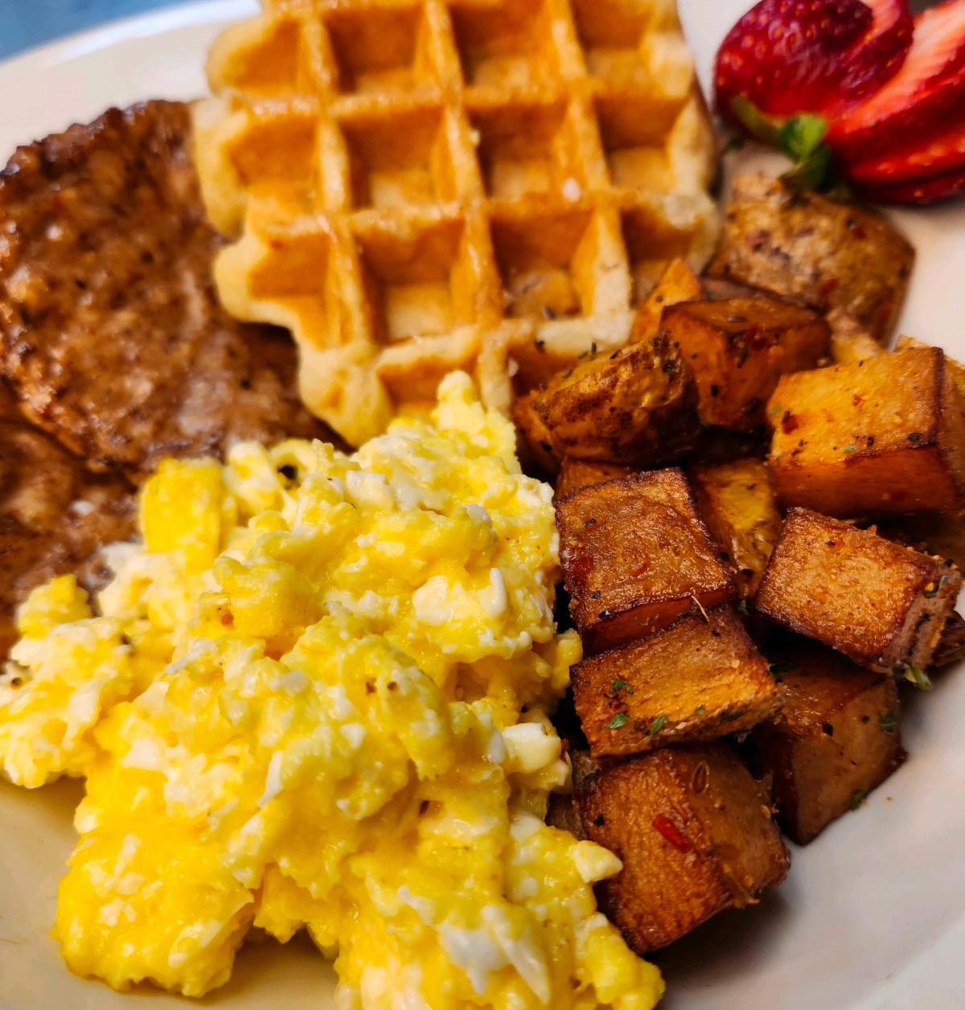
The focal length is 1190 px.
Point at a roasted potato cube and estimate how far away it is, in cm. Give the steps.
Location: (680, 839)
Endpoints: (630, 944), (727, 745)
Apparent size = √((727 - 630)² + (944 - 745)²) = 221 px
True size ≈ 2.2 cm
Depth = focal length × true size / apparent size = 1190 × 2.2 / 221 = 11.8 cm
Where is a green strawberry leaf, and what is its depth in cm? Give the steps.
Location: (795, 148)
Endpoints: (736, 95), (849, 195)
Apparent size = √((849 - 736)² + (195 - 95)²) = 151 px
True size ≈ 2.0 cm
Depth = focal length × true size / apparent size = 1190 × 2.0 / 151 = 15.8 cm
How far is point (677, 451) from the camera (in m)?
0.146
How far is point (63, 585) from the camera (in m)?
0.142
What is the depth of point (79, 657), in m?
0.133
